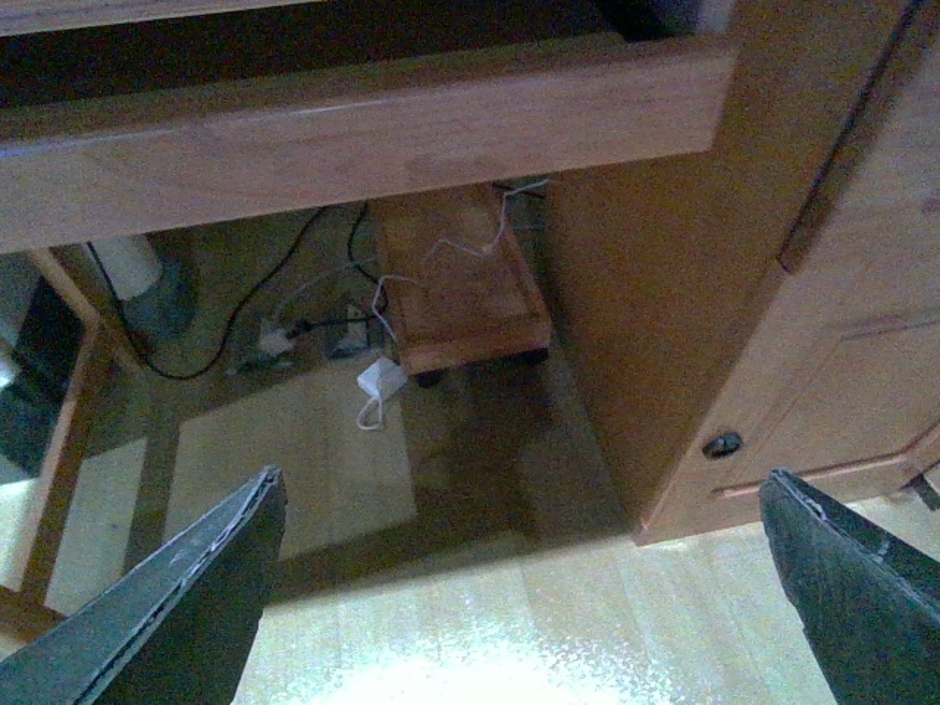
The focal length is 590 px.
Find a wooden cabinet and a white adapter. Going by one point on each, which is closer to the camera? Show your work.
Wooden cabinet: pixel (764, 294), depth ≈ 43.3 cm
White adapter: pixel (379, 385), depth ≈ 100.4 cm
Depths: 43.3 < 100.4
Answer: wooden cabinet
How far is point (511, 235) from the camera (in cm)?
111.7
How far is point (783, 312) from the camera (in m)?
0.433
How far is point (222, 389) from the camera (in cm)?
105.0
